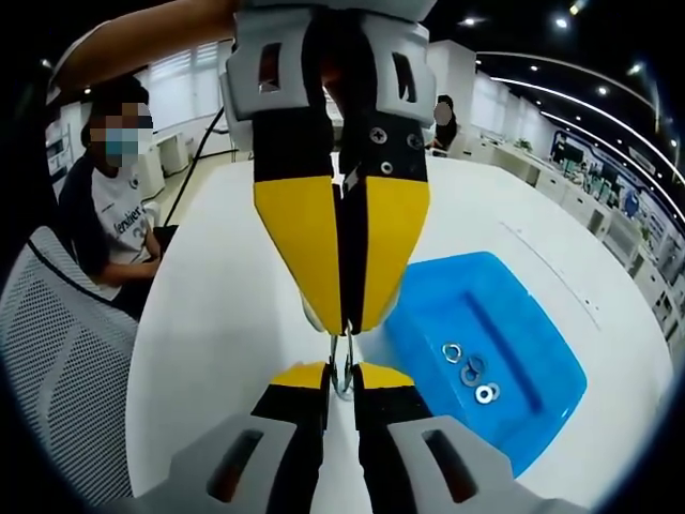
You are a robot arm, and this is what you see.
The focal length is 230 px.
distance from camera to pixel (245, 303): 0.195 meters
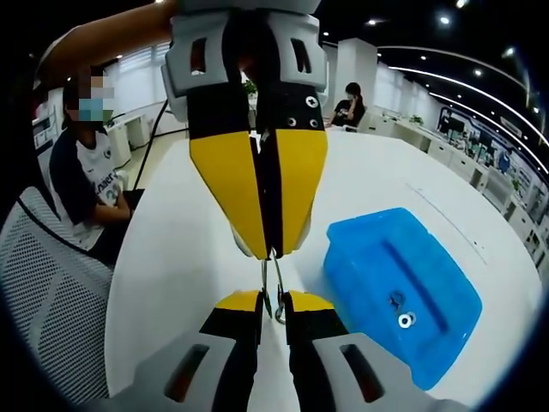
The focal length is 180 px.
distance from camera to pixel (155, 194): 0.277 meters
